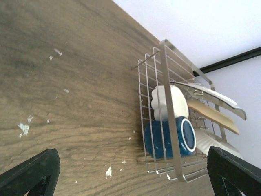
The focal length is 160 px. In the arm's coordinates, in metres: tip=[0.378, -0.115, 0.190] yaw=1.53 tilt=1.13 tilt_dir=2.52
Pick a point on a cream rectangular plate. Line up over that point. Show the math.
Cream rectangular plate: pixel (212, 116)
Going straight down, the gripper lands at: (27, 164)
Offset right in the picture ~ 0.404 m
Offset up in the picture ~ 0.134 m
Picture right, in the arm's axes = (cos(yaw), sin(yaw)) = (cos(1.53), sin(1.53)) = (0.041, 0.999)
Picture up, in the arm's axes = (-sin(yaw), cos(yaw)) = (-0.999, 0.041)
Move = offset right * picture right + offset up * picture up = 0.404 * (0.041, 0.999) + 0.134 * (-0.999, 0.041) = (-0.117, 0.409) m
Goal = tip + move = (0.378, -0.115) + (-0.117, 0.409) = (0.261, 0.294) m
Length of the move = sqrt((-0.117)**2 + 0.409**2) = 0.425 m
Already lined up (within 0.02 m)? 0.425 >= 0.02, so no
